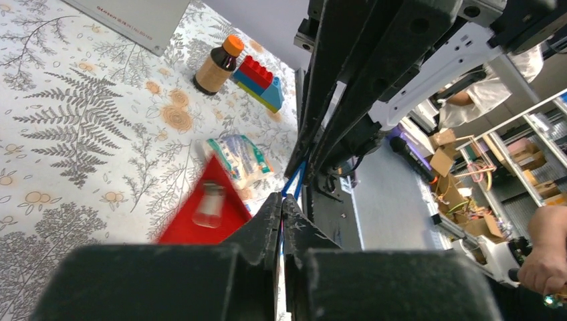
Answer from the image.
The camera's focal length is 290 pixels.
**What is the distance between the camera and point (x=394, y=17)?
A) 11.8 cm
B) 24.2 cm**
A) 11.8 cm

**Camera-to-point (x=168, y=241) range?
A) 72.5 cm
B) 30.5 cm
C) 47.0 cm**
B) 30.5 cm

**Please tell me the depth of point (x=295, y=226) as seen from the camera.
A) 4.7 cm
B) 9.7 cm**
B) 9.7 cm

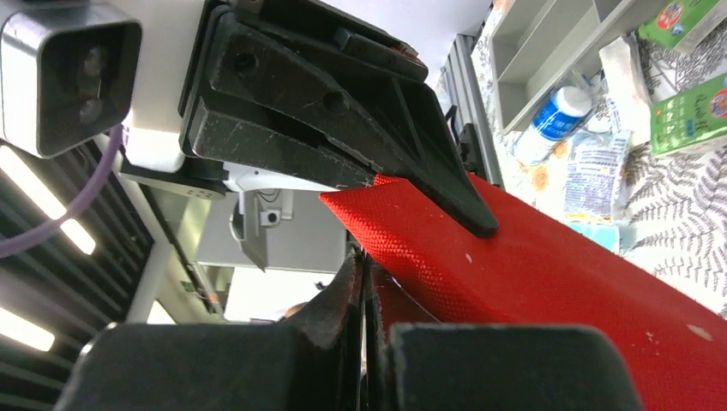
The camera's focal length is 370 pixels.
**What is the distance between the camera and point (x=85, y=241)?
A) 144.0 cm
B) 67.4 cm
C) 307.5 cm**
C) 307.5 cm

**Camera-to-point (x=415, y=37) range?
A) 119.1 cm
B) 66.7 cm**
B) 66.7 cm

**Please tell me the depth of point (x=150, y=254) as seen from the camera.
A) 402.0 cm
B) 257.9 cm**
A) 402.0 cm

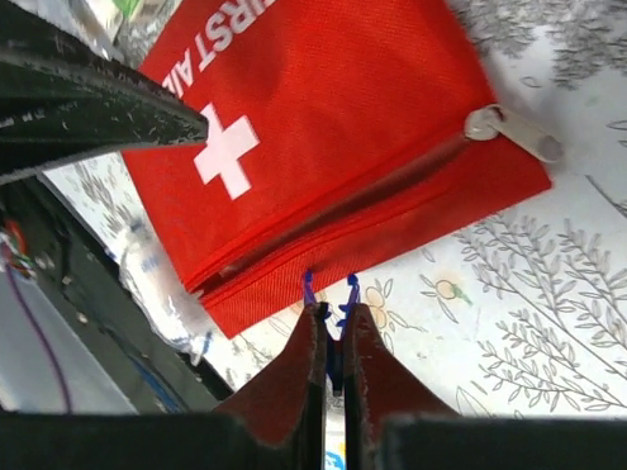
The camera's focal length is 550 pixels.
**What is the distance between the camera and point (x=210, y=134)?
A) 13.3 cm
B) 22.0 cm
C) 8.0 cm
D) 4.8 cm**
B) 22.0 cm

**Camera-to-point (x=469, y=297) range?
A) 20.0 cm
B) 29.9 cm
C) 13.4 cm**
A) 20.0 cm

**Please tell me the depth of point (x=427, y=227) as seen from the camera.
A) 19.0 cm
B) 9.3 cm
C) 38.8 cm**
A) 19.0 cm

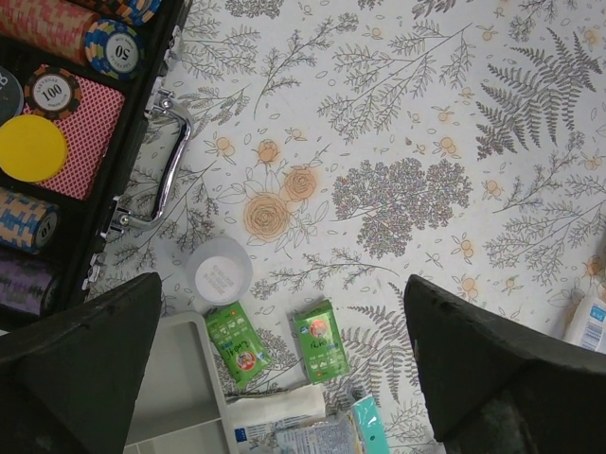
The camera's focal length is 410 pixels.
**What is the distance between the camera and point (x=188, y=226)?
A) 33.9 cm
B) 70.5 cm**
A) 33.9 cm

**Camera-to-point (x=16, y=54) range?
A) 5.8 cm
B) 17.4 cm
C) 10.0 cm
D) 30.3 cm**
D) 30.3 cm

**Please tell me the depth of point (x=499, y=295) as seen from the camera.
A) 65.2 cm
B) 39.0 cm**
B) 39.0 cm

